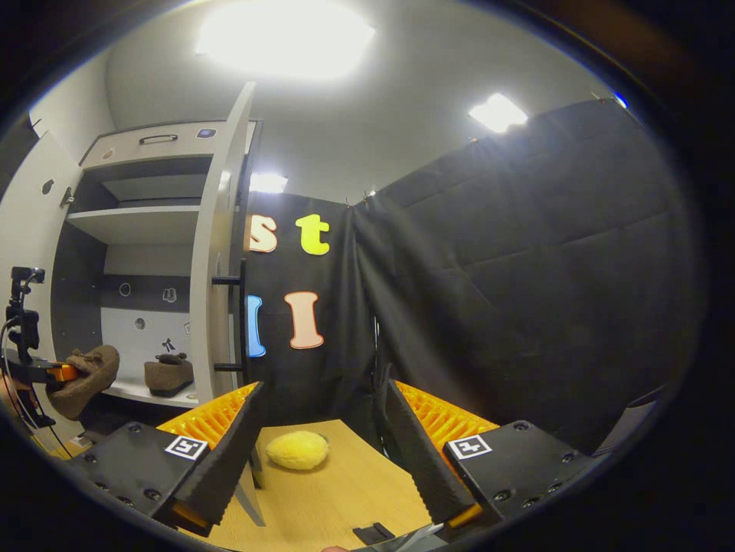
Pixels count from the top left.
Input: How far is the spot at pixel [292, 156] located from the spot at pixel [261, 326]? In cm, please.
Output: About 175.8 centimeters.
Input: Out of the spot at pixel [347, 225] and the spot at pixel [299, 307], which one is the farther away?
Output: The spot at pixel [347, 225].
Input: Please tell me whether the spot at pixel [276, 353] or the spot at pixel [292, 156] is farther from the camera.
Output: The spot at pixel [292, 156].
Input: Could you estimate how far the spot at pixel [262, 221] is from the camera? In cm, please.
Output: About 111.1 centimeters.
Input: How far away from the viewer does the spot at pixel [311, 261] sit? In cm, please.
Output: About 123.1 centimeters.
